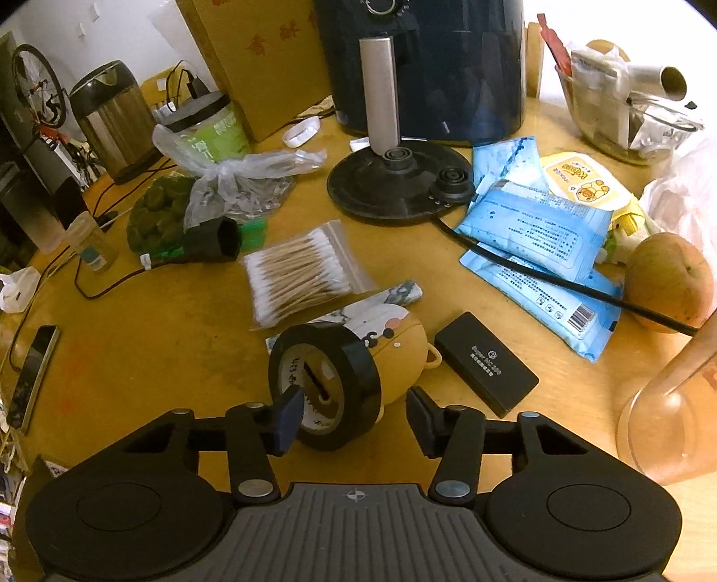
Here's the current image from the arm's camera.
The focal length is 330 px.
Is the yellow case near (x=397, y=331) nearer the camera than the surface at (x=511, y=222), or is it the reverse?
The yellow case near (x=397, y=331).
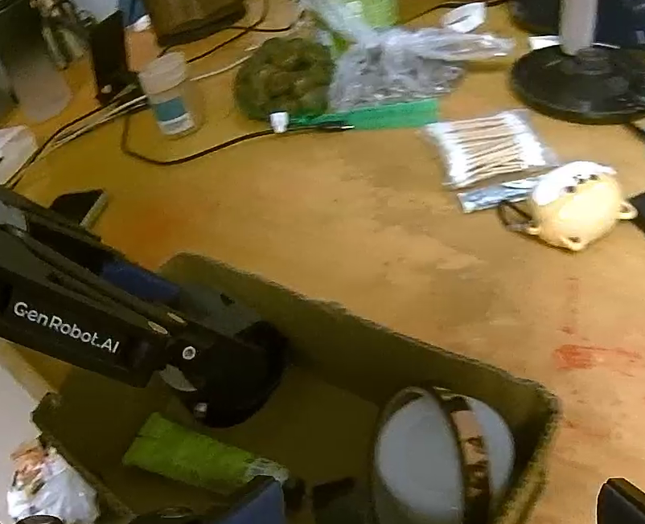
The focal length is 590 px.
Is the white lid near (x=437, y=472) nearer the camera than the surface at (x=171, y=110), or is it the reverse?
The white lid near (x=437, y=472).
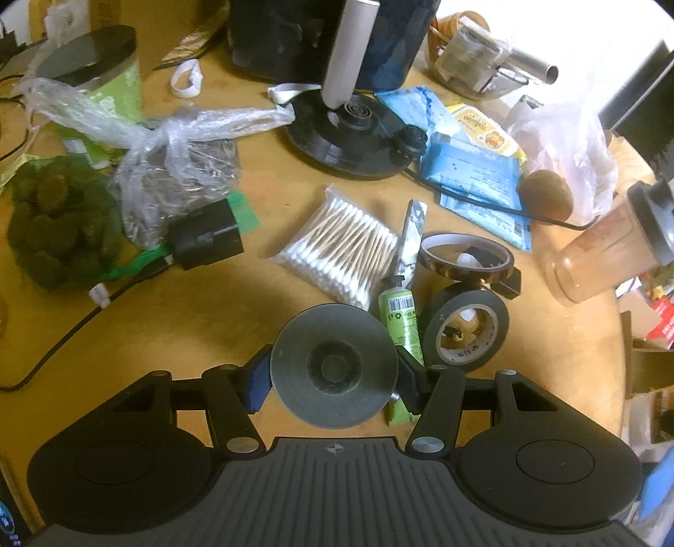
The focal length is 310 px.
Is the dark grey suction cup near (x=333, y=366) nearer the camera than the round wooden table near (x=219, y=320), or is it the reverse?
The dark grey suction cup.
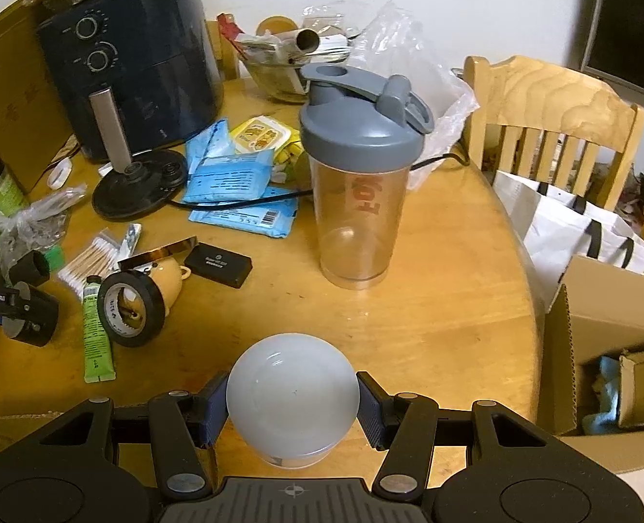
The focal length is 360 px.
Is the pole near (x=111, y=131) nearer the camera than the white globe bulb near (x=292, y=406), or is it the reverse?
The white globe bulb.
